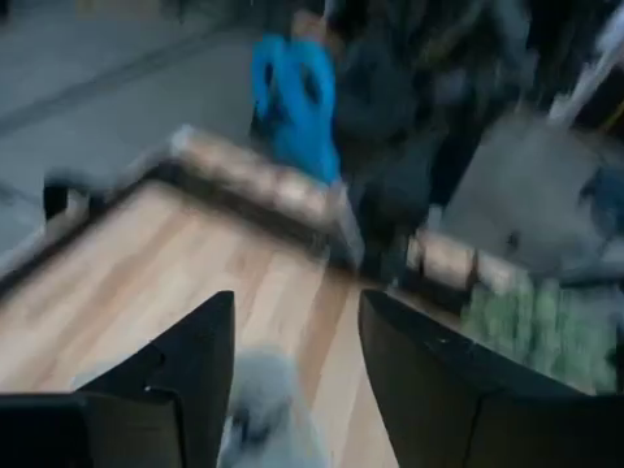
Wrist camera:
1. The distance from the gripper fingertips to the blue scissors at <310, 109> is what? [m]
0.137
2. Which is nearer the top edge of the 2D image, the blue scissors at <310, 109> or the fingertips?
the blue scissors at <310, 109>
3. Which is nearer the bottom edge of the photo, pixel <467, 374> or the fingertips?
pixel <467, 374>
